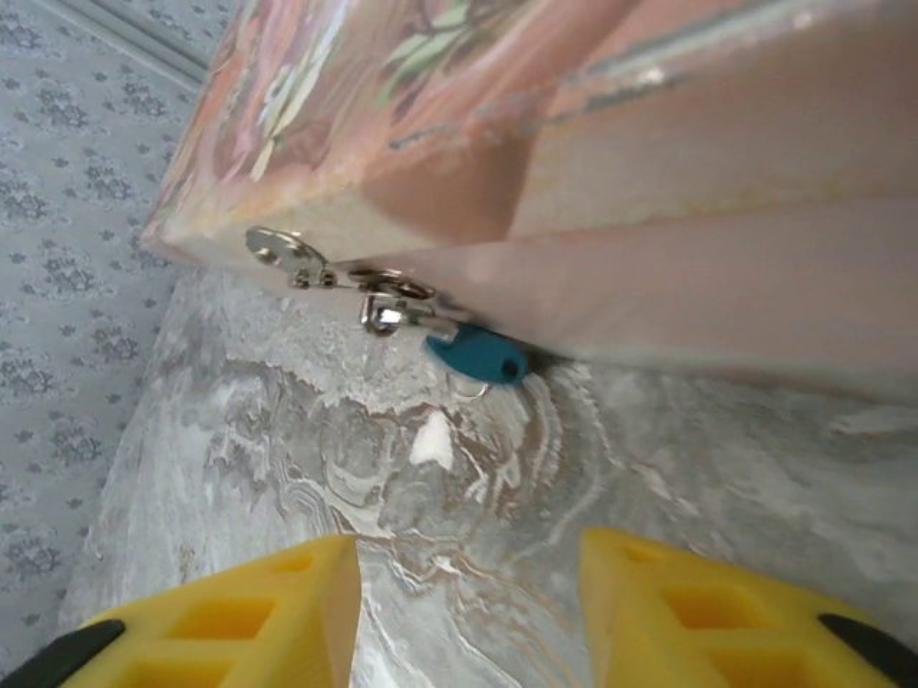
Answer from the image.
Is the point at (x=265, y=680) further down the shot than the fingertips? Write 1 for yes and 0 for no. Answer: 1
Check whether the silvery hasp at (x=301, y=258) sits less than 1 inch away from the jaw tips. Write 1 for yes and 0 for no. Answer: 0
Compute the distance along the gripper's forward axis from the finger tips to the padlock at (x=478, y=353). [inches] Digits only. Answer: 2.0
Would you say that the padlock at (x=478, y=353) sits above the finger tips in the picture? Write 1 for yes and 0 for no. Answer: 1
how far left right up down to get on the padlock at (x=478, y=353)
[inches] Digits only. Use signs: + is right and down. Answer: (+0.1, -0.5)
